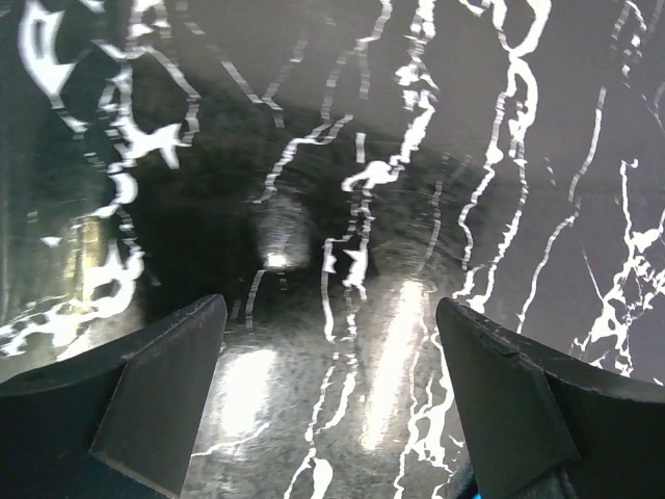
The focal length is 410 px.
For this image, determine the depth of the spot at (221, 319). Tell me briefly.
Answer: 0.145 m.
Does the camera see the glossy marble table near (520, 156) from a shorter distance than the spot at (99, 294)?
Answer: No.
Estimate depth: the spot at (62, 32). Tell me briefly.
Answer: 0.122 m.
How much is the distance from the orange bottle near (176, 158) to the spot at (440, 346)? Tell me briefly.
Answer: No orange bottle in view, so I can't say.
